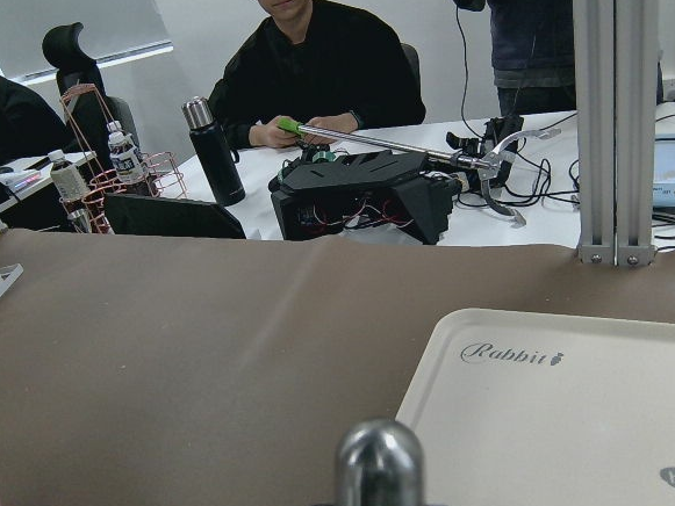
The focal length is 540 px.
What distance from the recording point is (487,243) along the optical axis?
844 mm

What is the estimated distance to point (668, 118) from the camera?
103.2 cm

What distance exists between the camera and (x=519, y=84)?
1.477 meters

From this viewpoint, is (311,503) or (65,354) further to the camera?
(65,354)

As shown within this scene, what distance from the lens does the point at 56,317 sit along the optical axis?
771 mm

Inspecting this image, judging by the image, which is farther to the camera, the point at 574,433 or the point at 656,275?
the point at 656,275

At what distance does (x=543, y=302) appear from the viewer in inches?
21.04

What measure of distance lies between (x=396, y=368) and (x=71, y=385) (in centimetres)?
38.3

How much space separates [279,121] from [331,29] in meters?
0.292

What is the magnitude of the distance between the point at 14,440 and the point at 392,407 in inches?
15.94

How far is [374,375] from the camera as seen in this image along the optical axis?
511 mm

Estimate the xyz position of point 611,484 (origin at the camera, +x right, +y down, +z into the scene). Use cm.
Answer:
(18.5, 15.7, 36.6)

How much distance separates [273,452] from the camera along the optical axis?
466mm

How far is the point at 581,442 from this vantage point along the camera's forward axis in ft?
1.307

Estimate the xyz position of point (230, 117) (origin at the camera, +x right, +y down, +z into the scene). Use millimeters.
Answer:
(-323, -409, 1613)

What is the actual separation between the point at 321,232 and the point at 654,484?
0.678m

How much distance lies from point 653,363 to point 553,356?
76mm

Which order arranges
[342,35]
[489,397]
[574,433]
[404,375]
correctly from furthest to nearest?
[342,35]
[404,375]
[489,397]
[574,433]

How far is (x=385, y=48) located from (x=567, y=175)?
73.1cm

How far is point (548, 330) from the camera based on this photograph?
1.638 feet

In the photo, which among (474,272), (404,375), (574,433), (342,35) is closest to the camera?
(574,433)

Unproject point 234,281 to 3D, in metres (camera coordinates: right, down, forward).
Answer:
(-0.140, 0.039, 0.727)

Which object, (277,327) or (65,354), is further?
(65,354)
